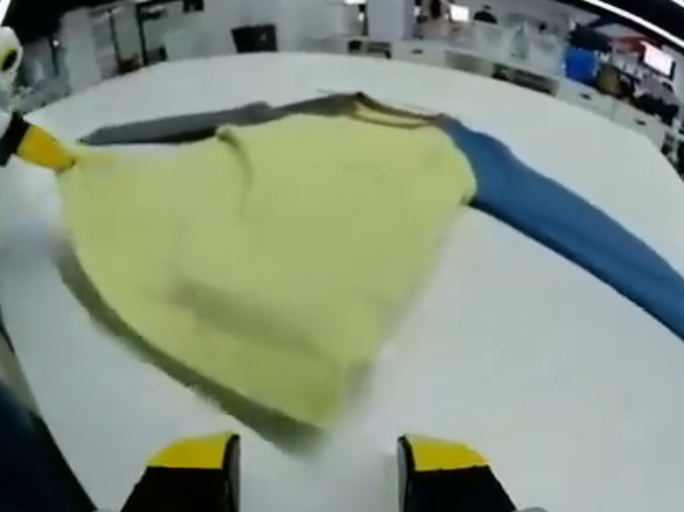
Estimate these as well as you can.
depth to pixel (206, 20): 2777 mm
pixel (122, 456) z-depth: 109 mm
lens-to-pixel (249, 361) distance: 147 mm
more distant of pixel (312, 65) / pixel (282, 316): pixel (312, 65)
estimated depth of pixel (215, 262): 196 mm
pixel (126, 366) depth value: 147 mm
